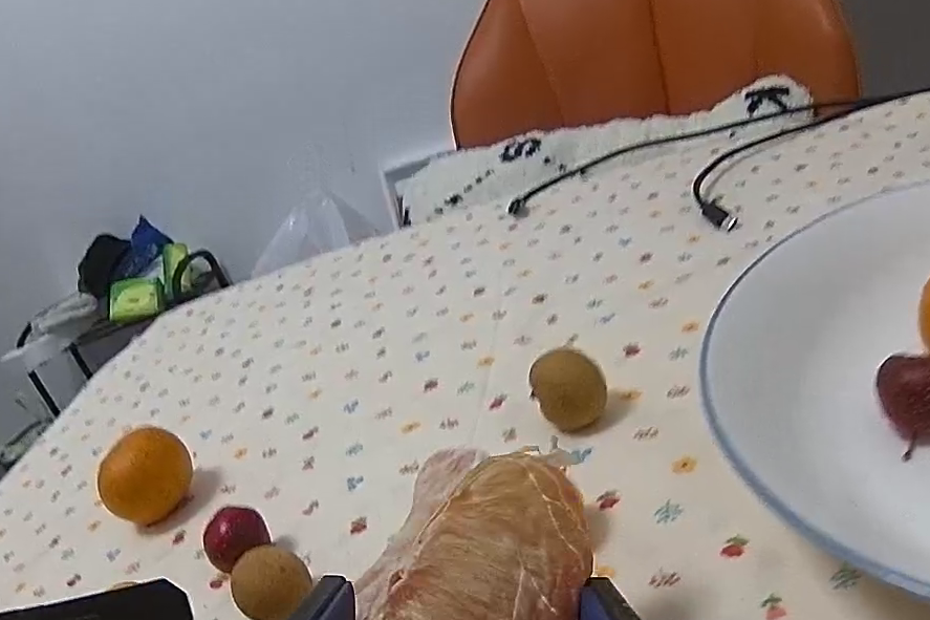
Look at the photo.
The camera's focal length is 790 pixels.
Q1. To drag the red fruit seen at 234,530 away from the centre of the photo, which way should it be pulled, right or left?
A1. Left.

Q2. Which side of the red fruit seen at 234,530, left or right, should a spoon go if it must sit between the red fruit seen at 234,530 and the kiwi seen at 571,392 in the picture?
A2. Right.

